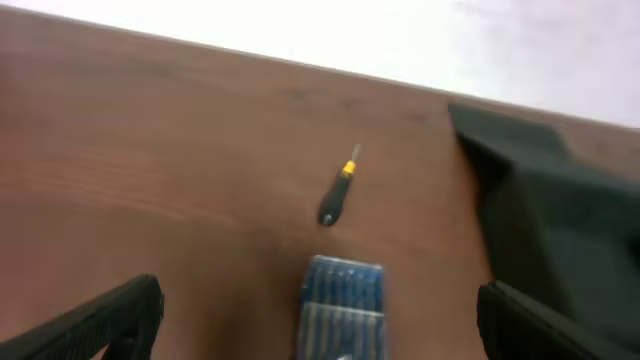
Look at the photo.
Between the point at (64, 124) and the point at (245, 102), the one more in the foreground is the point at (64, 124).
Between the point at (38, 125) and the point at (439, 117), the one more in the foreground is the point at (38, 125).
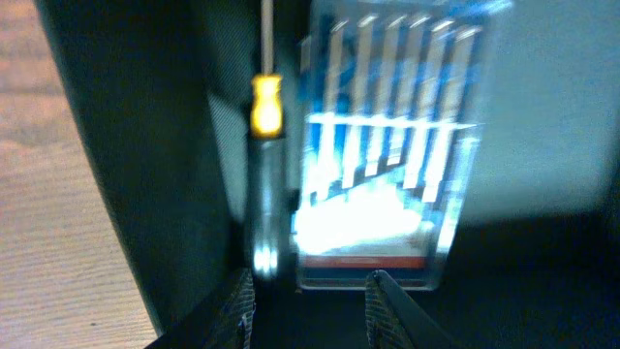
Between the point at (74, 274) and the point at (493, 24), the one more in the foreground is the point at (493, 24).
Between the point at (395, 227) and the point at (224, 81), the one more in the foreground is the point at (224, 81).
